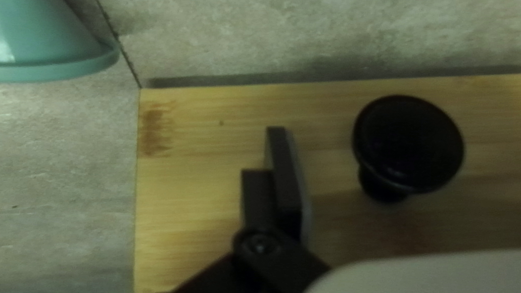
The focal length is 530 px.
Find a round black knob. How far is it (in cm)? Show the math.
Location: (406, 136)
Edge pixels: (356, 156), (460, 135)
Size in the image = √((460 - 356)² + (156 - 135)²) = 106 px
Physical size ≈ 3.2 cm
Distance from the camera = focal length × physical size / size in the image = 530 × 3.2 / 106 = 16.0 cm
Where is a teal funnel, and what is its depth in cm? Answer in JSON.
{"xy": [0, 33], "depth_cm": 11.8}
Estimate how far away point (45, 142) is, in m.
0.23
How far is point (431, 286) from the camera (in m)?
0.08
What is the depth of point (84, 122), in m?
0.21
